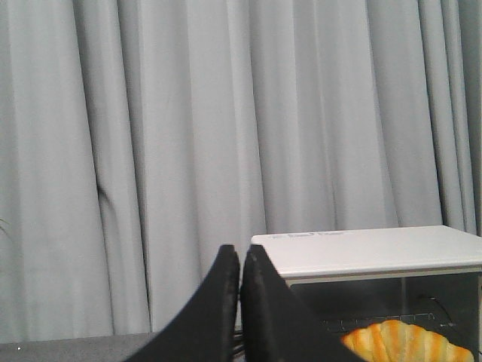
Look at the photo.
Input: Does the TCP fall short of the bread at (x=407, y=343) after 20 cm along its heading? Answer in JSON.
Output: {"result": true}
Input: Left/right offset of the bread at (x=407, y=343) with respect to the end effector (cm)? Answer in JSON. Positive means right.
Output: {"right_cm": 20.3}
